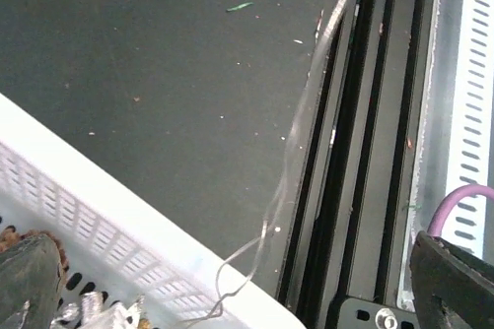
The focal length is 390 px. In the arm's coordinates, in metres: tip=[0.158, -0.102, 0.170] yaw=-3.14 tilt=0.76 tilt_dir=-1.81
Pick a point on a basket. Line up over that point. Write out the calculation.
Basket: pixel (176, 250)
Spot straight below the gripper: (204, 250)
Gap right in the image ≈ -0.011 m
Gap up in the image ≈ 0.000 m
Image right, in the arm's axes = (cos(yaw), sin(yaw)) = (cos(-3.14), sin(-3.14)) = (-1.000, -0.002)
Image up, in the arm's axes = (-sin(yaw), cos(yaw)) = (0.002, -1.000)
Move = gap right × image right + gap up × image up = -0.011 × (-1.000, -0.002) + 0.000 × (0.002, -1.000) = (0.011, 0.000) m
Goal = tip + move = (0.158, -0.102) + (0.011, 0.000) = (0.169, -0.102) m
Distance to move = √(0.011² + 0.000²) = 0.011 m
Lined up before the move (within 0.02 m)? 0.011 < 0.02, so yes
